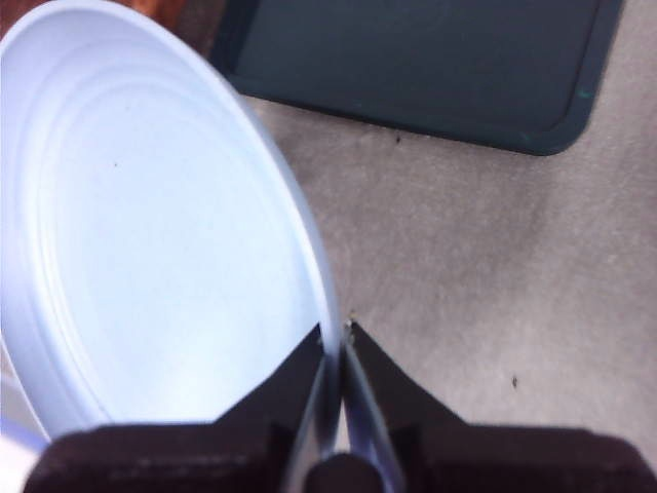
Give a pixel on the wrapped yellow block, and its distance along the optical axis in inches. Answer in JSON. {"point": null, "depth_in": null}
At what distance from the camera does the blue plate at (154, 236) appear, in inches? Answer in JSON. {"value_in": 7.0}
